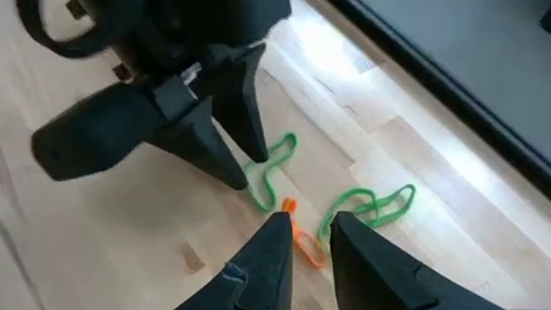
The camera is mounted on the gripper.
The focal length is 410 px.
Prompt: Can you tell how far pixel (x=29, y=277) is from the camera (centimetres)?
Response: 23.1 centimetres.

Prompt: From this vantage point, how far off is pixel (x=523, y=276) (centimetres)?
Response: 29.7 centimetres.

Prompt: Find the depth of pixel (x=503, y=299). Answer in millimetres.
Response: 283 millimetres.

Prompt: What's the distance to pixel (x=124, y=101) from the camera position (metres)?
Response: 0.189 metres.

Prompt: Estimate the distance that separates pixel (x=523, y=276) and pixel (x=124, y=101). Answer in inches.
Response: 11.8 inches.

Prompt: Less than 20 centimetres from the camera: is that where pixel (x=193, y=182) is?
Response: No.

